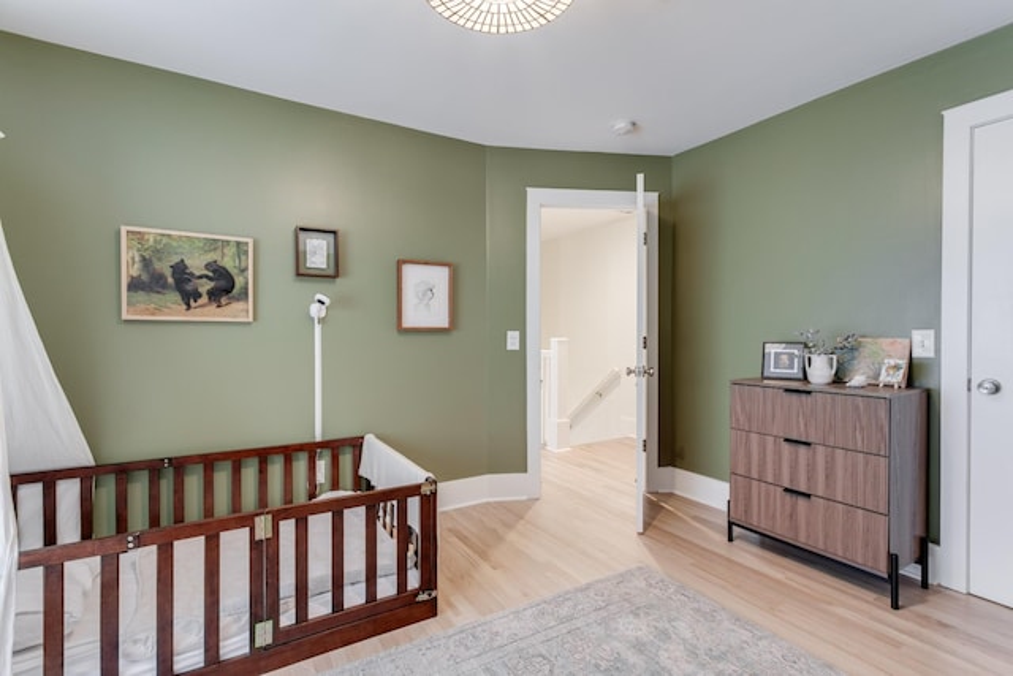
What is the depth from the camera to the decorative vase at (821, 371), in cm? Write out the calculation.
Edges: (805, 367), (837, 367)
Real span parallel to the image plane ~ 16.4 cm
Span in the image = 837 - 805 = 32 px
Focal length ~ 500 px
Distance from the camera = focal length * real span / span in the image = 500 * 16.4 / 32 = 256.2 cm
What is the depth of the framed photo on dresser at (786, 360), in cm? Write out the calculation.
Edges: (762, 361), (804, 360)
Real span parallel to the image plane ~ 23.8 cm
Span in the image = sqrt((804 - 762)**2 + (361 - 360)**2) = 42 px
Distance from the camera = focal length * real span / span in the image = 500 * 23.8 / 42 = 283.3 cm
